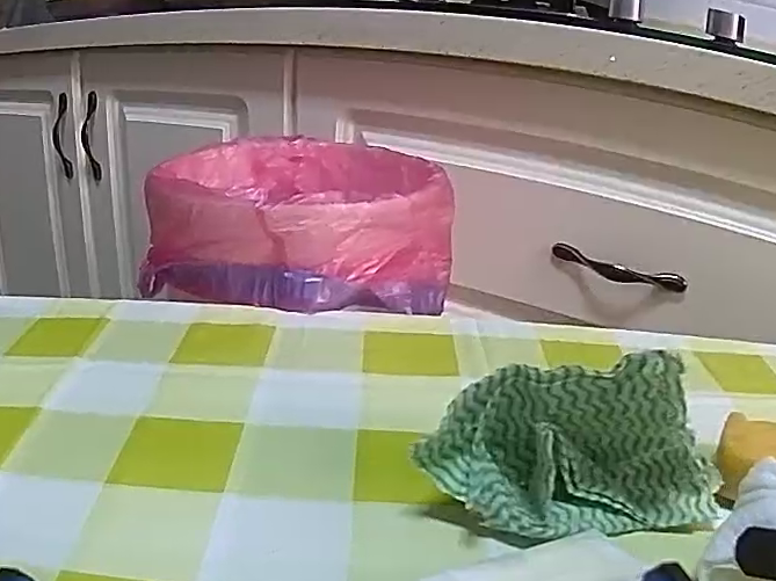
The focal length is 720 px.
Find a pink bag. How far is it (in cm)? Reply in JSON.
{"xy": [275, 220], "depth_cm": 45.8}
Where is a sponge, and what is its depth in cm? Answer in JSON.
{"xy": [746, 441], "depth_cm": 29.4}
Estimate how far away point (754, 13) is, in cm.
86.0
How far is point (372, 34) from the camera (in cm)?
61.9
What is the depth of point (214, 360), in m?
0.416
